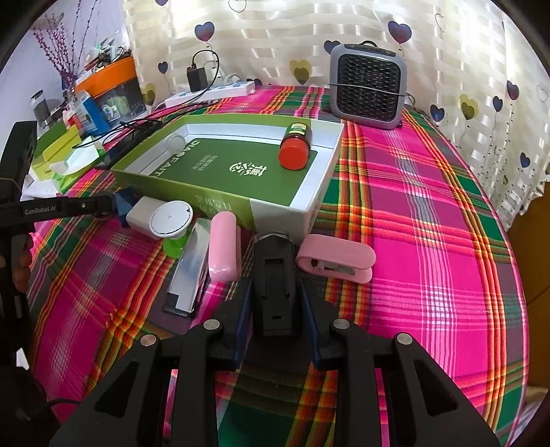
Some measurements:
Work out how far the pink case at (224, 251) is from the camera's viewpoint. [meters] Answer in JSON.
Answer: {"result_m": 0.126}
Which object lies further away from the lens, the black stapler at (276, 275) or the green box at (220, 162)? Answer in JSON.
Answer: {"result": "green box"}
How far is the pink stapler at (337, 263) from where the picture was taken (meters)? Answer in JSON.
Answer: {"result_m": 0.115}
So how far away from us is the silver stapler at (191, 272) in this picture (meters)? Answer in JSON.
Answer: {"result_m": 0.131}
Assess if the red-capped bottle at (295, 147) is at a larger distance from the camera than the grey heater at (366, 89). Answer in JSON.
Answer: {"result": false}
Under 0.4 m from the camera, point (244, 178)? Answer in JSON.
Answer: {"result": true}
